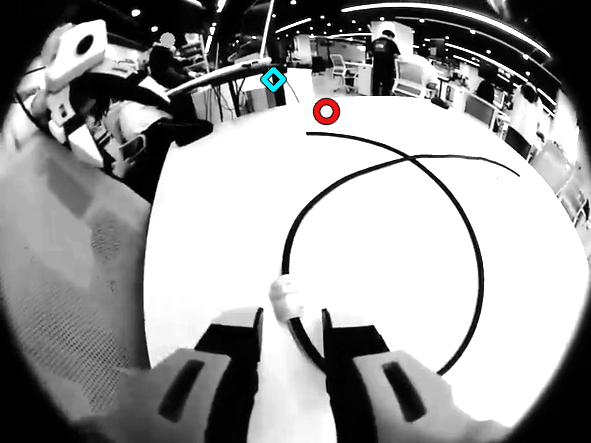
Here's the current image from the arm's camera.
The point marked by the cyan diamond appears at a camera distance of 49.5 centimetres.
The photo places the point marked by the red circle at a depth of 42.1 centimetres.
